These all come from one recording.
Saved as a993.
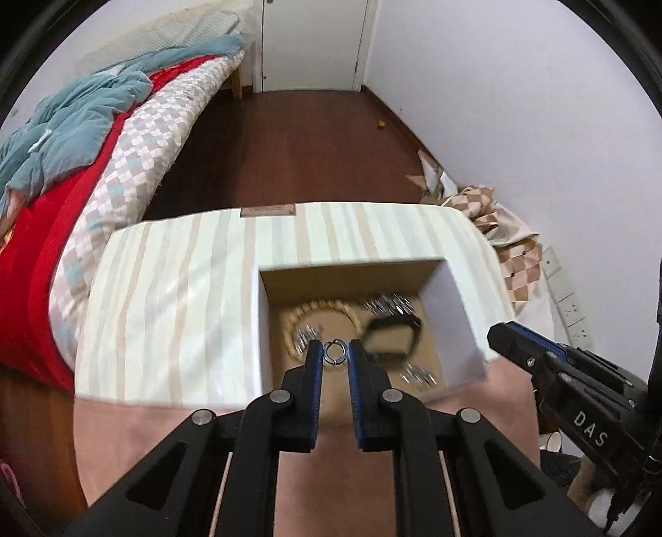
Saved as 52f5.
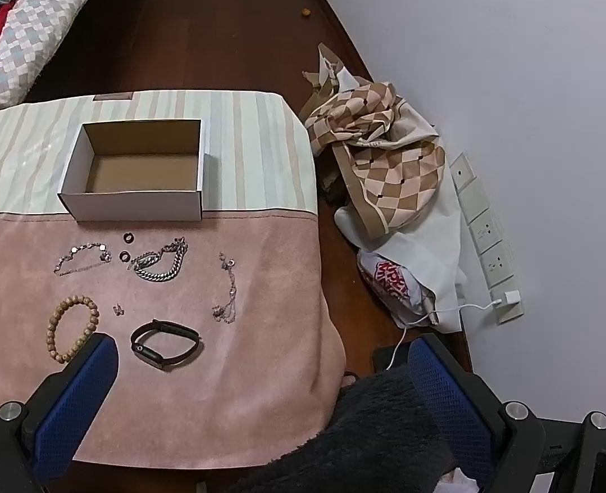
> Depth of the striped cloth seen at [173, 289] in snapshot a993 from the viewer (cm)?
24.6 centimetres
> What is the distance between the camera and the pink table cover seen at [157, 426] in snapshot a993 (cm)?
17.1 centimetres
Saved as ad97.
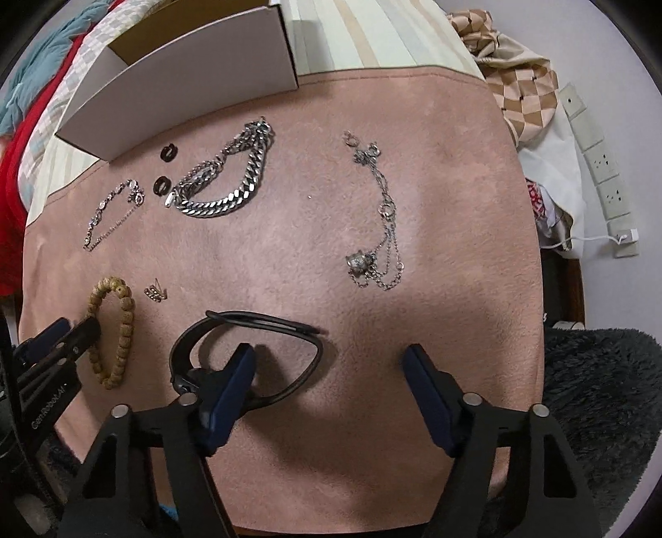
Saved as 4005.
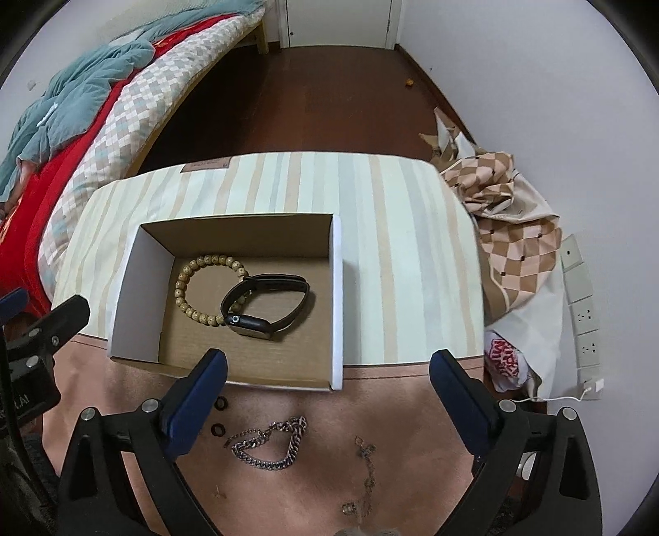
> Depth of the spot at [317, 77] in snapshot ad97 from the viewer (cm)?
13.1 centimetres
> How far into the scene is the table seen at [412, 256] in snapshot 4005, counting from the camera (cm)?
24.0 centimetres
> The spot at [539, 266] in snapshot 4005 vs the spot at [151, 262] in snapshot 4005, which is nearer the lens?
the spot at [151, 262] in snapshot 4005
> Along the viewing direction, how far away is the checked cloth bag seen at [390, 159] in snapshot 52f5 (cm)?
87.3 centimetres
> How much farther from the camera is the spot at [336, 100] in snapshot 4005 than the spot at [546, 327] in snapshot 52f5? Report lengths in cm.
43.6 centimetres
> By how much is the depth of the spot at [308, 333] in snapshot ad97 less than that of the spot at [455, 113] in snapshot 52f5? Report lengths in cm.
71.4 centimetres
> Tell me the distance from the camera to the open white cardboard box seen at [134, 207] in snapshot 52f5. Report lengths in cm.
38.1 centimetres
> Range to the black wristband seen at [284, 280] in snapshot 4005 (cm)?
21.0 centimetres
